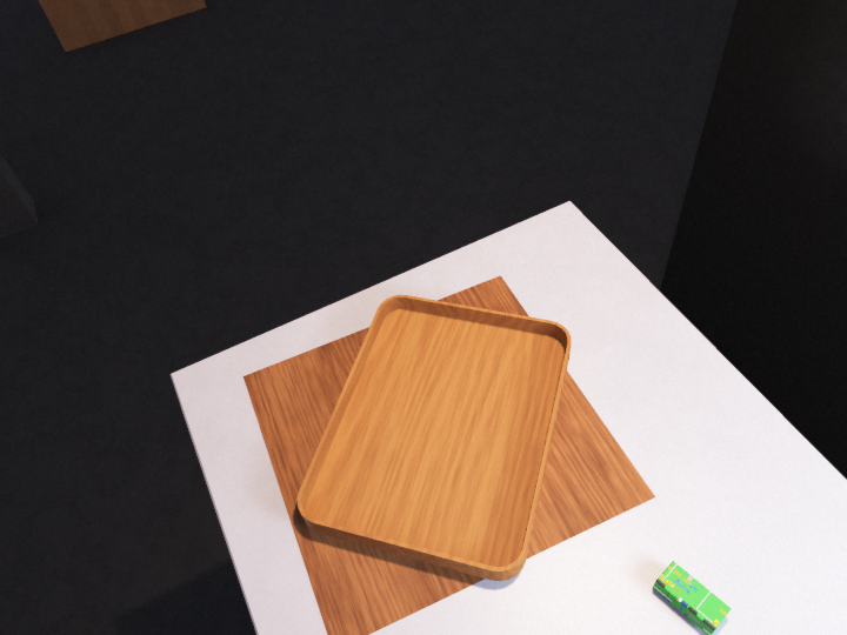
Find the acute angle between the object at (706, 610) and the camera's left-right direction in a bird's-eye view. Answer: 47°
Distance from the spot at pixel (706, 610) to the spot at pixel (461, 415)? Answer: 27.5 cm
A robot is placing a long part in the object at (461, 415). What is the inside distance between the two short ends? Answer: 26.7 cm
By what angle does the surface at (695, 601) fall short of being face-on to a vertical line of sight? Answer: 0°
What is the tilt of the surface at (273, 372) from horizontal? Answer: 0°
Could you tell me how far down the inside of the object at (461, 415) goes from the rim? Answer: 2.1 cm
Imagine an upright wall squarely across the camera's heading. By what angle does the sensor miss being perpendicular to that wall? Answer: 39°
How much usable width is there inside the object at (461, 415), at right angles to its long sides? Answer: 20.6 cm
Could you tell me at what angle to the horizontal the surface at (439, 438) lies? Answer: 0°
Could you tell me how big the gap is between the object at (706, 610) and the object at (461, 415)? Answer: 10.7 cm
